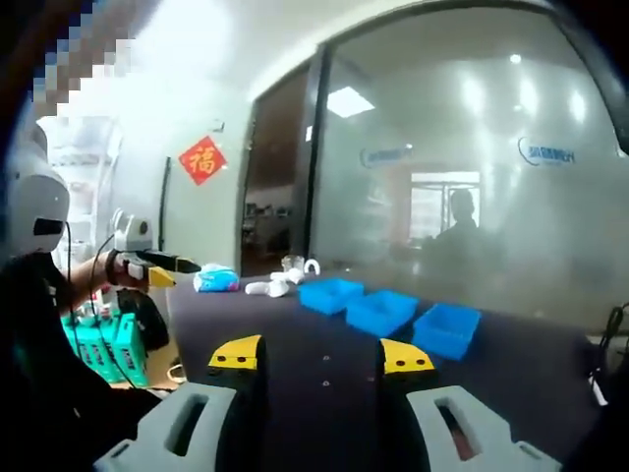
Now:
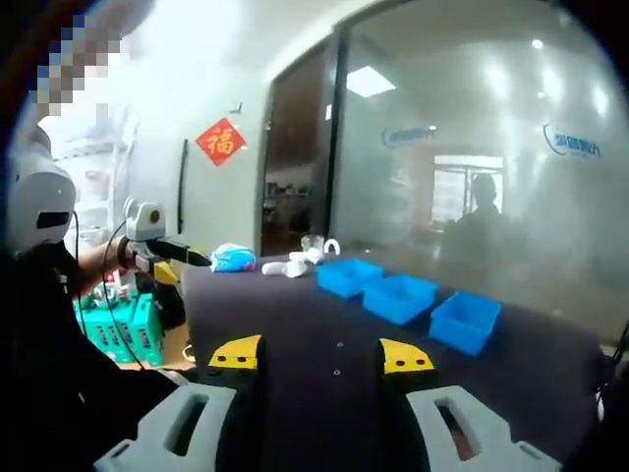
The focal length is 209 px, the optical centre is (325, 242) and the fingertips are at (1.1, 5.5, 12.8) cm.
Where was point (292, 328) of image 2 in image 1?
[278, 344]
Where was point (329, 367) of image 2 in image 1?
[318, 378]
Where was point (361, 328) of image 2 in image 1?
[345, 342]
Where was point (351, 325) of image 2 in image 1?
[336, 340]
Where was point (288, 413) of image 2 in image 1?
[283, 422]
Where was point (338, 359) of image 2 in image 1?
[326, 371]
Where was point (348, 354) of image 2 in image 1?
[335, 367]
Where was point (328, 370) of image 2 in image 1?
[317, 381]
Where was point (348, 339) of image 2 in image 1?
[334, 353]
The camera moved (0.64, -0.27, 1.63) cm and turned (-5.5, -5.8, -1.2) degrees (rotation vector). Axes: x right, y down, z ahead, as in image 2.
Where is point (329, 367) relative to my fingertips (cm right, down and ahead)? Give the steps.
Same point in image 1: (318, 378)
Lens distortion: too large to triangulate
Depth ≈ 25.4 cm
Right of the camera ≈ 0.5 cm
Down from the camera ≈ 17.4 cm
From the fingertips = (right, down, depth) − fingertips = (0.5, 17.4, 25.4) − (1.1, 5.5, 12.8) = (-0.6, 11.9, 12.6) cm
Would the fingertips close on that exact spot? no
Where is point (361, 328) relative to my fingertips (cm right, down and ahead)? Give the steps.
Same point in image 1: (345, 342)
Lens distortion: small
Corrected for the turn = (345, 342) rotated by (5.5, 5.8, 1.2) degrees = (364, 320)
Disparity in y = 320 − 328 = -8 px, too small to triangulate
Depth ≈ 35.8 cm
Right of the camera ≈ 6.5 cm
Down from the camera ≈ 15.9 cm
From the fingertips = (right, down, depth) − fingertips = (6.5, 15.9, 35.8) − (1.1, 5.5, 12.8) = (5.4, 10.4, 23.0) cm
Would the fingertips close on that exact spot? no
